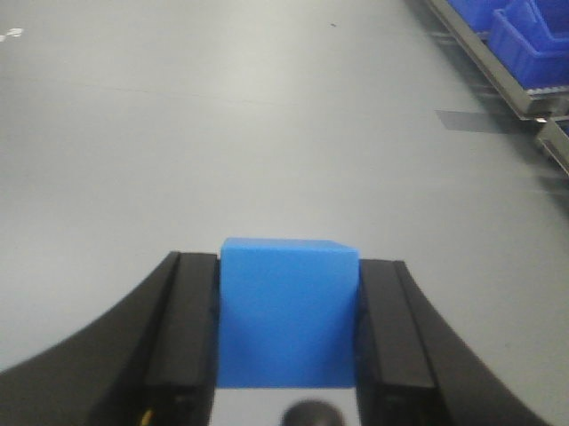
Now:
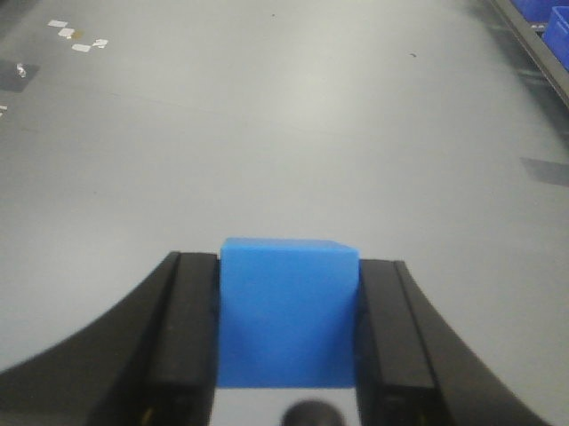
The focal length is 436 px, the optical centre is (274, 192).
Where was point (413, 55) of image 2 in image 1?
[334, 24]
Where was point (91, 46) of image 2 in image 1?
[5, 36]
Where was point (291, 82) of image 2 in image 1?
[219, 58]
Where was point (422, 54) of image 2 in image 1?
[343, 23]
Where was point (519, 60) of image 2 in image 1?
[431, 23]
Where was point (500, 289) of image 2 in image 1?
[425, 227]
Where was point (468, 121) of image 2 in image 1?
[389, 82]
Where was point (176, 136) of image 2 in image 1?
[108, 118]
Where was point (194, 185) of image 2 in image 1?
[132, 163]
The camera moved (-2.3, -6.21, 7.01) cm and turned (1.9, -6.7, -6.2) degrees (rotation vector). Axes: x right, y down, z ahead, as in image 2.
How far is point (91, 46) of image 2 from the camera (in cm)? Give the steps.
Same point in image 1: (5, 36)
Lens distortion: small
With the camera's turn undone = (5, 36) rotated by (-1.9, 6.7, 6.2) degrees = (89, 37)
Parallax in y = 37 - 46 = -9 px, too small to triangulate
Depth: about 181.4 cm
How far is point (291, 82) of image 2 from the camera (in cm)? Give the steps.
Same point in image 1: (219, 58)
Lens distortion: small
With the camera's turn undone = (219, 58) rotated by (-1.9, 6.7, 6.2) degrees = (284, 72)
Parallax in y = 72 - 82 = -10 px
Pixels from centre = 72 - 192 = -120 px
Depth = (focal length * move down - pixels from centre * move ahead) / parallax = (436 * (-6.21) - (-120) * 7.01) / (-10) = (-2707.56 - (-841.2)) / (-10) = -1866.36 / (-10) = 186.6 cm
